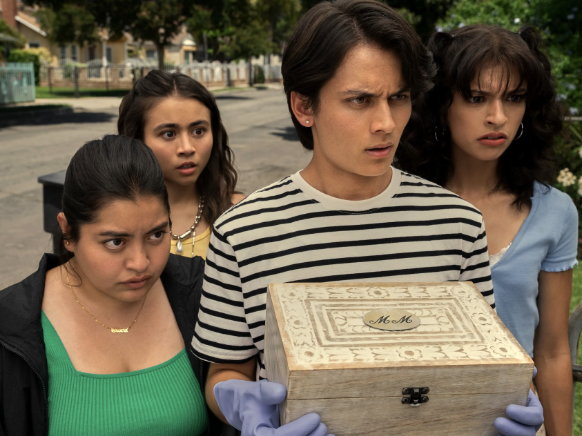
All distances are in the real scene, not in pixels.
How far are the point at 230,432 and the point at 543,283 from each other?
45.2 inches

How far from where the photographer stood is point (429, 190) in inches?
69.5

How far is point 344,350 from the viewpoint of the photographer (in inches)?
49.4

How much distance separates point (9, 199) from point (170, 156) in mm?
6201

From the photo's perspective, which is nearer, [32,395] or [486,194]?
[32,395]

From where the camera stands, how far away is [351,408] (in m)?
1.27

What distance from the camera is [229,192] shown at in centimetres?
317

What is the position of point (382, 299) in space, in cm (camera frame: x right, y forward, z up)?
(21, 145, -19)

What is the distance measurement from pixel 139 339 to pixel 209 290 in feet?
1.56

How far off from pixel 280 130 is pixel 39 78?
2177 centimetres

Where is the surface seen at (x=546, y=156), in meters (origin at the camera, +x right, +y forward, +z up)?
(0.94, 2.32, 0.23)

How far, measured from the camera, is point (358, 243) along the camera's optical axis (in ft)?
5.42

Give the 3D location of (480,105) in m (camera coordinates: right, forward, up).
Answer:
(0.65, 2.14, 0.38)

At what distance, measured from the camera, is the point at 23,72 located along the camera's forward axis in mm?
21005

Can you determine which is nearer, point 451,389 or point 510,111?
point 451,389

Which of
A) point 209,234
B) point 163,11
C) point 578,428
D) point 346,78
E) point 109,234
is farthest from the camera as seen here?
point 163,11

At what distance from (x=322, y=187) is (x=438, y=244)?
35cm

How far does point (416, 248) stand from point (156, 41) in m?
26.4

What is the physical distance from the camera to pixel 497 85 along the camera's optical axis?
210 cm

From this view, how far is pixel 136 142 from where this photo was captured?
2065 millimetres

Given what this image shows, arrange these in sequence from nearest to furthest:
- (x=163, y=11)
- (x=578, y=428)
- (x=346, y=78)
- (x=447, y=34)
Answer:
(x=346, y=78) → (x=447, y=34) → (x=578, y=428) → (x=163, y=11)

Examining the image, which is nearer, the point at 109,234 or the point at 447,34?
the point at 109,234

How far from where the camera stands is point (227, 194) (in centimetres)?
314
